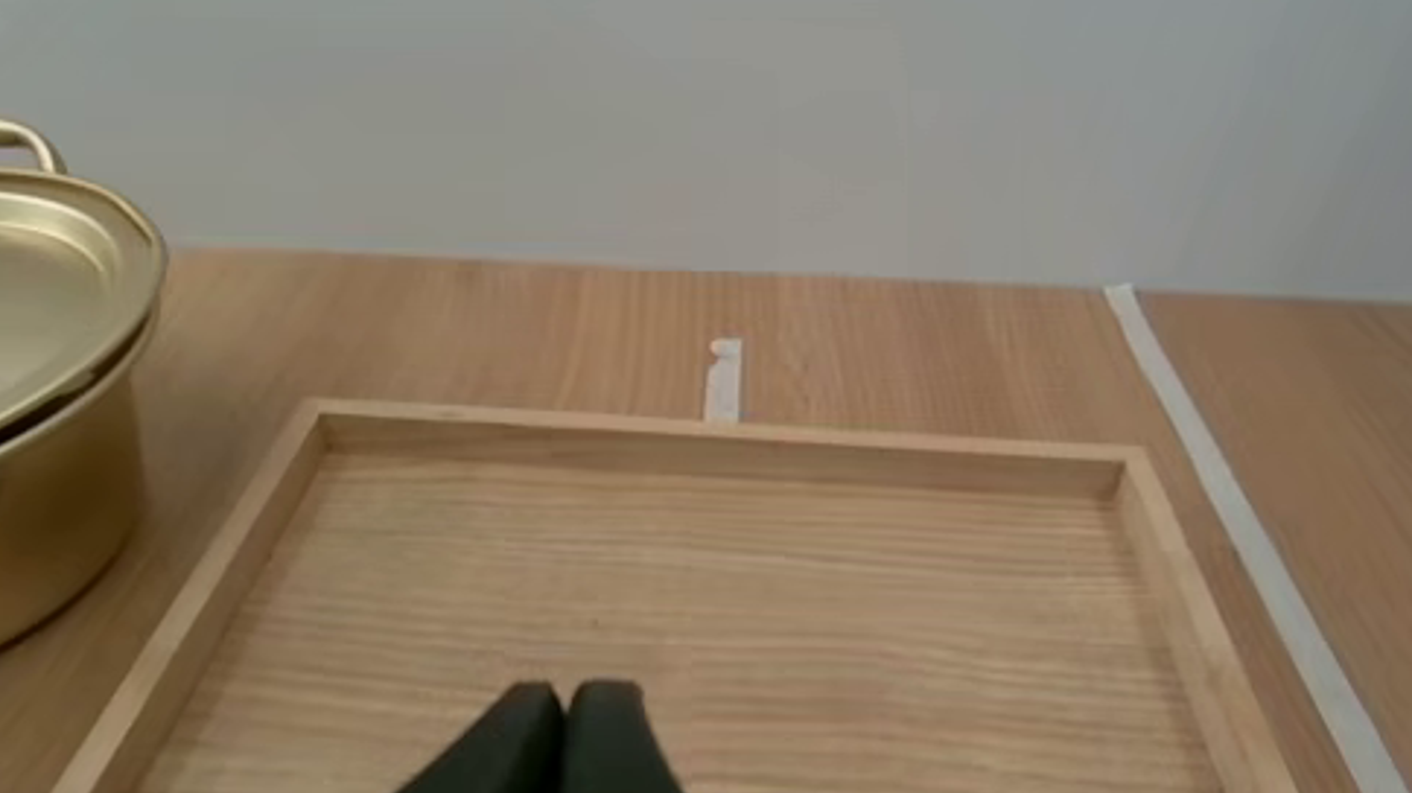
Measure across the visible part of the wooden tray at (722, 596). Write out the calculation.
Actual size ≈ 25.9 cm
Opposite edges: (146, 645), (1266, 729)
Apparent size = √((1266 - 146)² + (729 - 645)²) = 1123 px
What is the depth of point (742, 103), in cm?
44.1
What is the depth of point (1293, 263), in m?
0.467
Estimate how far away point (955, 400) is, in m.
0.405
